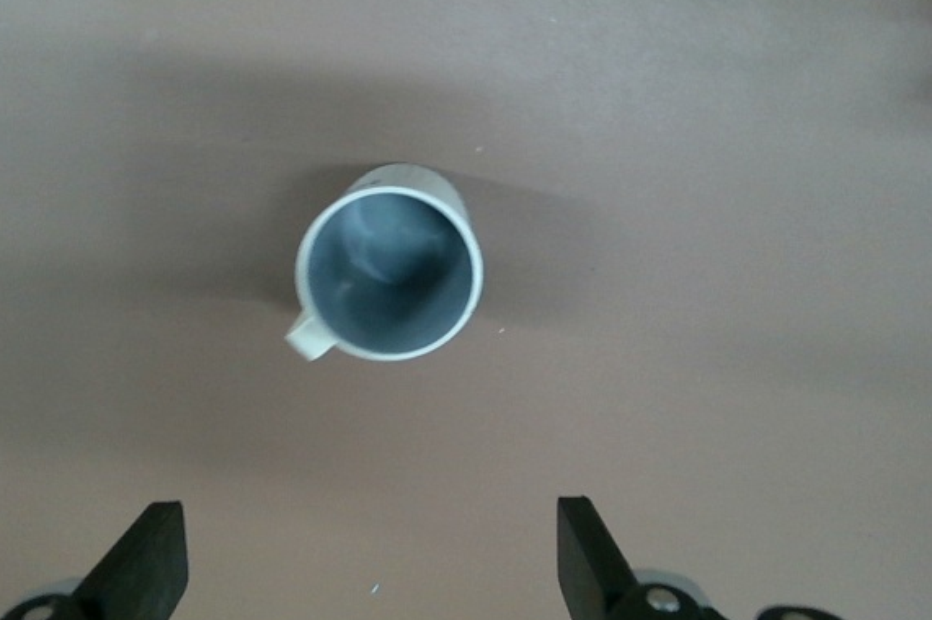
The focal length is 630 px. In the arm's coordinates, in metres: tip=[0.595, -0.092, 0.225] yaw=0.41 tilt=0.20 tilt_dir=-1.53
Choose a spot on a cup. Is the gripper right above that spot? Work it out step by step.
Cup: pixel (387, 263)
Going straight down, the gripper lands at: (420, 265)
Error right in the picture ≈ -0.020 m
Error up in the picture ≈ 0.001 m
Picture right, in the arm's axes = (cos(yaw), sin(yaw)) = (cos(0.41), sin(0.41)) = (0.917, 0.399)
Picture up, in the arm's axes = (-sin(yaw), cos(yaw)) = (-0.399, 0.917)
Move = error right * picture right + error up * picture up = -0.020 * (0.917, 0.399) + 0.001 * (-0.399, 0.917) = (-0.019, -0.007) m
Goal = tip + move = (0.595, -0.092) + (-0.019, -0.007) = (0.576, -0.099) m
Distance to move = sqrt((-0.019)^2 + (-0.007)^2) = 0.02025 m
Lined up (within 0.02 m)? 0.02025 >= 0.02, so no
